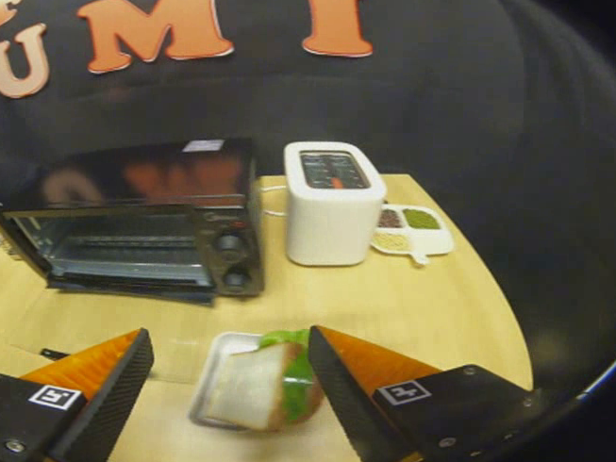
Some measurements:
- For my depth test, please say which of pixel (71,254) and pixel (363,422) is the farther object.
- pixel (71,254)
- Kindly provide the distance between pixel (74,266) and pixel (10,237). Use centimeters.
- 12.2 cm
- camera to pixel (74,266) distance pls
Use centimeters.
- 37.6 cm
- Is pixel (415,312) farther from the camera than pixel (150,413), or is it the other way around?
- pixel (415,312)
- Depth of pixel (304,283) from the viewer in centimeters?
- 43.3 cm
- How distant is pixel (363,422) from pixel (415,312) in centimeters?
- 34.2 cm
